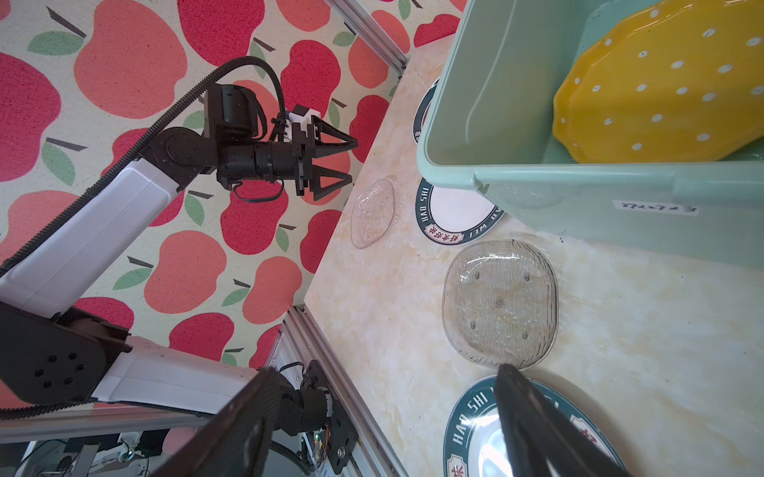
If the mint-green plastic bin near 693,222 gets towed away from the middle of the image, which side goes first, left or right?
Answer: right
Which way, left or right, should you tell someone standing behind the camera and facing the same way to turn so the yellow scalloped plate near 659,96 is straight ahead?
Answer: right
